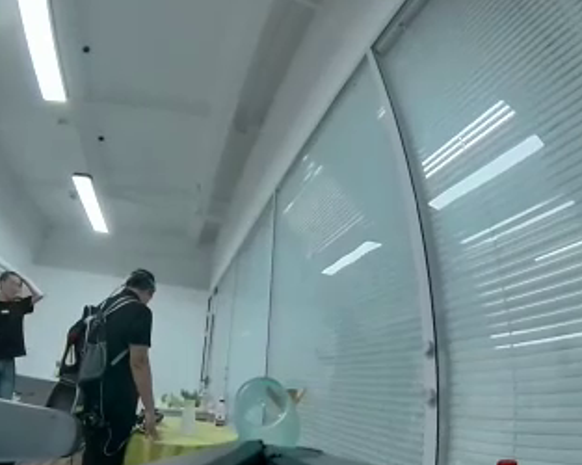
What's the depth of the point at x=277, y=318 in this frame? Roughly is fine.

1.5 meters

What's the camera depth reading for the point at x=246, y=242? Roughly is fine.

2.6 meters

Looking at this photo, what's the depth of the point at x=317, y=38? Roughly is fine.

1.8 meters

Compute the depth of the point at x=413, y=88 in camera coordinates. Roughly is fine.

0.9 meters

